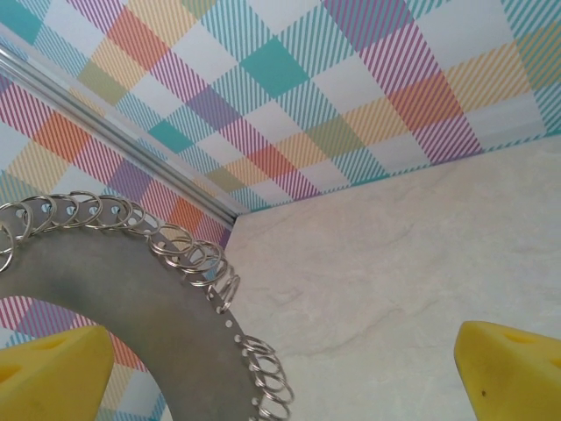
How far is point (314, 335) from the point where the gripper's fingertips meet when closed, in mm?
539

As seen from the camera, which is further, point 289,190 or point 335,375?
point 289,190

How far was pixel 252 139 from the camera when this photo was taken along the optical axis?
732 mm

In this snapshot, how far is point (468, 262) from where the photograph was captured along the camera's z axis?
486 mm

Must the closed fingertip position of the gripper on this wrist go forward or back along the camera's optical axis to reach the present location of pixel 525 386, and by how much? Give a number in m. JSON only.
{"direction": "back", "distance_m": 0.025}

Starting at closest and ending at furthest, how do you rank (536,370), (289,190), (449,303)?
1. (536,370)
2. (449,303)
3. (289,190)

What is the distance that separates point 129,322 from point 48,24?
68.6cm

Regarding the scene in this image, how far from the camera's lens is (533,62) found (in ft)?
1.46

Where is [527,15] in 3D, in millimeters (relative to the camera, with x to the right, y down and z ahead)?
(296, -232, 404)

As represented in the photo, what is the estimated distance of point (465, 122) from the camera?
0.55 meters

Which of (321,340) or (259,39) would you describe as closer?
(259,39)

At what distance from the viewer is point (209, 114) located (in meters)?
0.70

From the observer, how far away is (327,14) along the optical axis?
46.7 cm

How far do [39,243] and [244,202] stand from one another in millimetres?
814

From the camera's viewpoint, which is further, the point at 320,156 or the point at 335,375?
the point at 320,156

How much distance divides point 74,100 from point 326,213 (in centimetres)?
62.3

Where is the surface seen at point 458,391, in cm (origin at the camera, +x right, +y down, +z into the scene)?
(22.0, 21.6, 41.0)

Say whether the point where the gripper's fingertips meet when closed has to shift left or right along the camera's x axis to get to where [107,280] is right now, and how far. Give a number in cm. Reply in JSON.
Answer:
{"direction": "left", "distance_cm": 8.5}

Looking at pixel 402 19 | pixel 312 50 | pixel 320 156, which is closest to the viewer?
pixel 402 19

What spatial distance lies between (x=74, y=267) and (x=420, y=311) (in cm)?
46.4

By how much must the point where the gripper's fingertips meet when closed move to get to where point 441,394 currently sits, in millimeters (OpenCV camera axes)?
(202, 190, 328)

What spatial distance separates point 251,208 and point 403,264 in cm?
52.5

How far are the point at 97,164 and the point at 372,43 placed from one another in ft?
2.17

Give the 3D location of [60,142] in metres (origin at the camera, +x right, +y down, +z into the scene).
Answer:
(-0.484, -0.155, 0.764)

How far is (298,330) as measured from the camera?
0.63m

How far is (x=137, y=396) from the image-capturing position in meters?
0.79

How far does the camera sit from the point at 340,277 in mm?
628
